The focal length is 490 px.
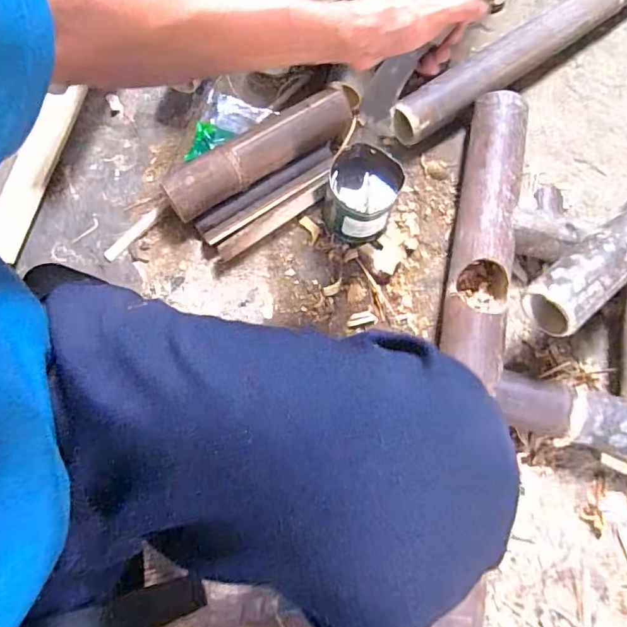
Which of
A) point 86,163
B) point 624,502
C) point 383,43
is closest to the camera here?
point 383,43

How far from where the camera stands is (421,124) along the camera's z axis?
70.5 centimetres

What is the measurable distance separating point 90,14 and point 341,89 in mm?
489

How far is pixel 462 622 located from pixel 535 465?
0.207m

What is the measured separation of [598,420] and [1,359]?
0.612 meters

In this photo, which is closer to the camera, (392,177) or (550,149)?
(392,177)

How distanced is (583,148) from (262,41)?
645mm

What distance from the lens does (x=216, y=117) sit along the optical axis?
0.738 meters

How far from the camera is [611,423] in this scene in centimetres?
60.2

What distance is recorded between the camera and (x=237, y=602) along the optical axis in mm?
586

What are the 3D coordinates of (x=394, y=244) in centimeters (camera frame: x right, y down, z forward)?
(11.9, -10.8, 71.8)

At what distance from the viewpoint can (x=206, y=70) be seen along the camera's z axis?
33.8cm

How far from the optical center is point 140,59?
30.6 cm

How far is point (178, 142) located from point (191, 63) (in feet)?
1.481

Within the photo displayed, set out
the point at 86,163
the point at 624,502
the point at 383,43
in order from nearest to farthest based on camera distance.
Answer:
the point at 383,43 → the point at 624,502 → the point at 86,163

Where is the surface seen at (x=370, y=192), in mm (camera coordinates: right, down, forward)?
(80, -176, 678)

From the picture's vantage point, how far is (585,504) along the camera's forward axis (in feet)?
2.137

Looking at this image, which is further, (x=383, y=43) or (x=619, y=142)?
(x=619, y=142)

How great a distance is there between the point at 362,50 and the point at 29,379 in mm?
342

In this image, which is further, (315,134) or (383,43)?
(315,134)

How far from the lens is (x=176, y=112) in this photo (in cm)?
75.6

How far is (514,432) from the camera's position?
672mm

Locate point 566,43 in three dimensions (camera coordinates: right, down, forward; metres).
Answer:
(0.419, -0.451, 0.761)
